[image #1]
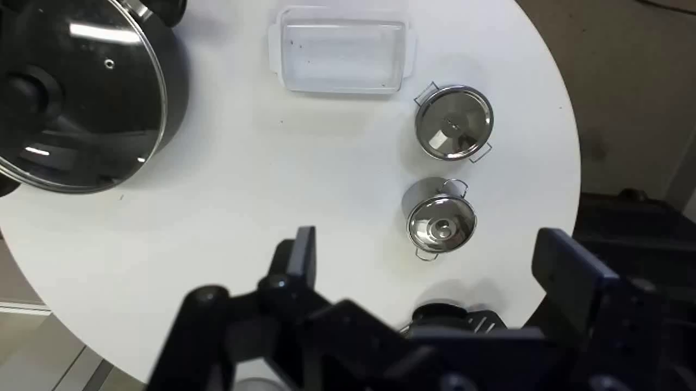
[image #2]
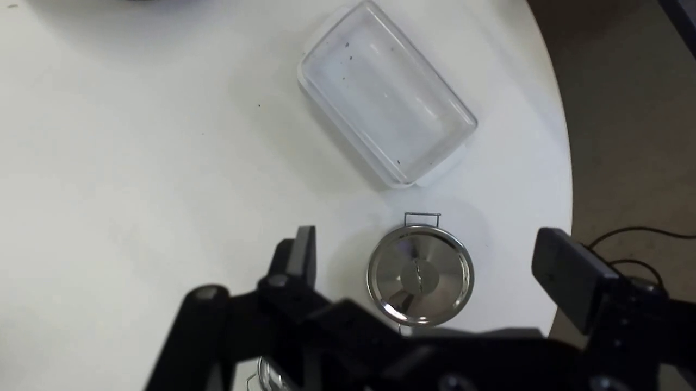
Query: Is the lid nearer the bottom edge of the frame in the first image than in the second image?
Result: No
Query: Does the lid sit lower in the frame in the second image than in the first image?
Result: Yes
